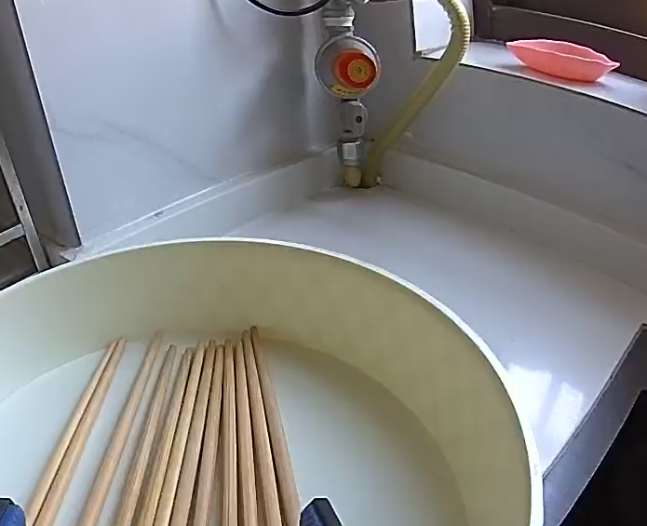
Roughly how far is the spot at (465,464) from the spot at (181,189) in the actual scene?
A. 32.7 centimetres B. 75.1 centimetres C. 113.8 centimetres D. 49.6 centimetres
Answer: A
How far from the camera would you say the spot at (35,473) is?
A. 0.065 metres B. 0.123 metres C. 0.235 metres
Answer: C
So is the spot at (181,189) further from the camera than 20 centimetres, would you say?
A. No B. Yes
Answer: B
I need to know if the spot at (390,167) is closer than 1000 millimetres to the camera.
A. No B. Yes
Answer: B
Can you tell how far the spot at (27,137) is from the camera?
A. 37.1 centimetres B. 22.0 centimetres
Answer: A
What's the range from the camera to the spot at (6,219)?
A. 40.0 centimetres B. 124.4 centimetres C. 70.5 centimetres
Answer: A
